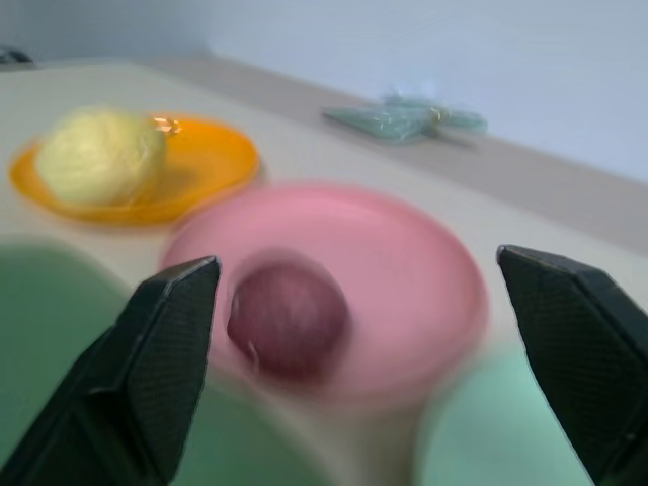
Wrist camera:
- How distant is the point at (564, 273) from the point at (307, 407)? Measure in centimeters. Digits only.
= 14
- Camera distance of the point at (307, 407)? Measure in centimeters. Digits only.
= 18
- What's the z-distance of the point at (622, 326) from the camera? Measure in centimeters. Digits only.
= 6
- farther from camera: the point at (110, 197) than the point at (335, 436)? True or false?
= true
- What's the depth of the point at (218, 210) in this frame? Measure in centimeters. Digits only.
= 29
- What's the camera's distance to the point at (564, 273)? Measure in centimeters. Digits only.
= 7
- Please report the distance between the lens and the point at (375, 170). Measure in centimeters. Digits only.
= 41
